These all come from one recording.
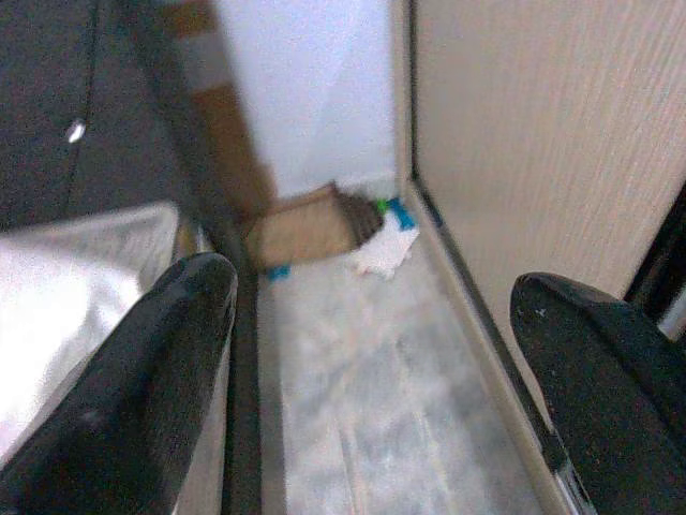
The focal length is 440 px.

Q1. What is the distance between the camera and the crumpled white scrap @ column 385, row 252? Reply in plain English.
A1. Depth: 106 cm.

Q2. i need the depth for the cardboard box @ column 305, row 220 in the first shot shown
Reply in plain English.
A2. 107 cm, roughly.

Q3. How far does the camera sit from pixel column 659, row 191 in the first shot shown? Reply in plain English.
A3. 35 cm.

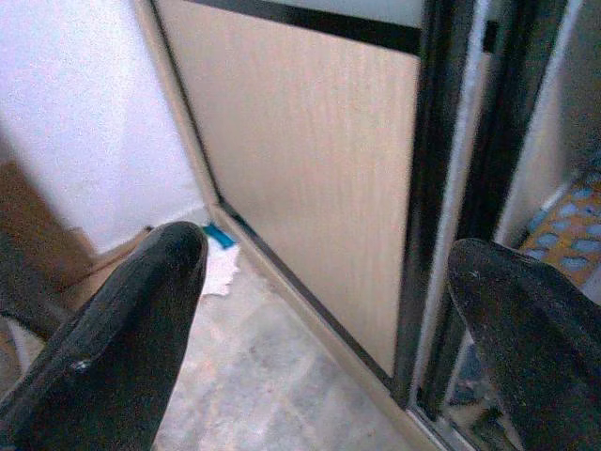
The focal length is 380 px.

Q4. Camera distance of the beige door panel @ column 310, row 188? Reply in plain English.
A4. I'd say 57 cm.

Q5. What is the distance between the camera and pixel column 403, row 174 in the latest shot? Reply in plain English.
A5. About 38 cm.

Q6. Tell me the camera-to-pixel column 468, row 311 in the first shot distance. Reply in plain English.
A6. That's 86 cm.

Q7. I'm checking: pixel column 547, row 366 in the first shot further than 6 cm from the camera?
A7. Yep

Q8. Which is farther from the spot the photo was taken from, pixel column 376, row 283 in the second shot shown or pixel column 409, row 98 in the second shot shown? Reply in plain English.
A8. I'd go with pixel column 376, row 283 in the second shot shown.

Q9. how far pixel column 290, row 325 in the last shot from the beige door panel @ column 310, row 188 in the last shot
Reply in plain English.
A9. About 45 cm apart.

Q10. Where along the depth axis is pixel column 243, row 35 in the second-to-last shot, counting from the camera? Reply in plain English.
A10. About 90 cm.

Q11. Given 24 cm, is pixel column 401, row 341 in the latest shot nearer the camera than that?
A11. Nope

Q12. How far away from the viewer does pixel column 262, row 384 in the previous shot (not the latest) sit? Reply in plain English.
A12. 87 cm or so.

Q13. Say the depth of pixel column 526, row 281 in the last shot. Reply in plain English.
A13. Around 7 cm.

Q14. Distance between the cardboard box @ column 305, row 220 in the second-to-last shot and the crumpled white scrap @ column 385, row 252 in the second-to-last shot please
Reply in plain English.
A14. ~21 cm

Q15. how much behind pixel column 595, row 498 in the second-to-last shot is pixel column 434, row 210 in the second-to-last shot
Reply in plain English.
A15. Close to 94 cm.

